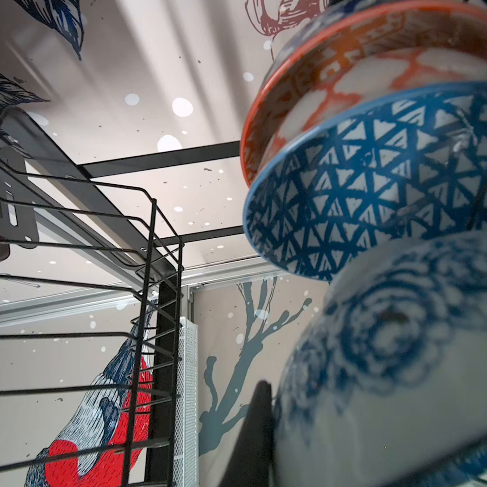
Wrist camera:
In a horizontally flipped, selfie-style version of this photo, is the blue geometric bowl near [384, 173] on the left or right? -> Left
Moving the floral bowl near [373, 24] away from the photo's centre by pulling: which side is the puller on, right or left? -> Right
